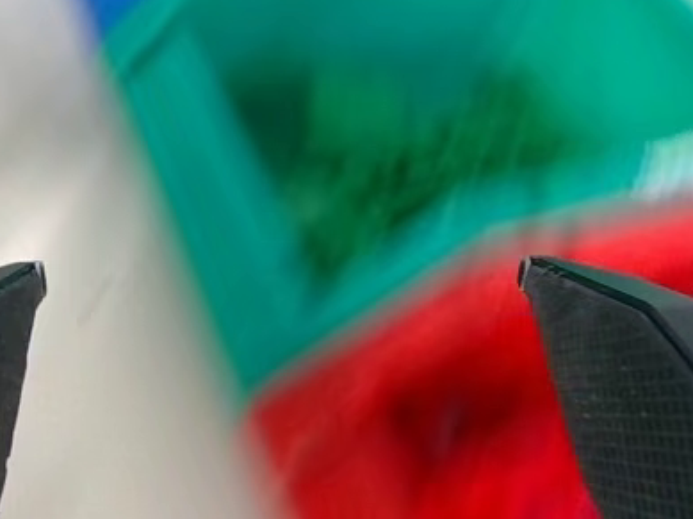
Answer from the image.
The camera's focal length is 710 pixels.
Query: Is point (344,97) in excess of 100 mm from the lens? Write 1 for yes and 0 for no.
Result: 1
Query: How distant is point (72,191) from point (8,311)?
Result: Approximately 151 mm
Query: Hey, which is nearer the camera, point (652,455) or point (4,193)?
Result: Point (652,455)
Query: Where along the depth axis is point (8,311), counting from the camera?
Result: Approximately 83 mm
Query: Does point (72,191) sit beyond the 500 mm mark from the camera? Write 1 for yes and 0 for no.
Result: 0
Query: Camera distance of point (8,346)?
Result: Approximately 83 mm
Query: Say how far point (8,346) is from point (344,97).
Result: Approximately 172 mm
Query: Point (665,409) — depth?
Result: Approximately 75 mm
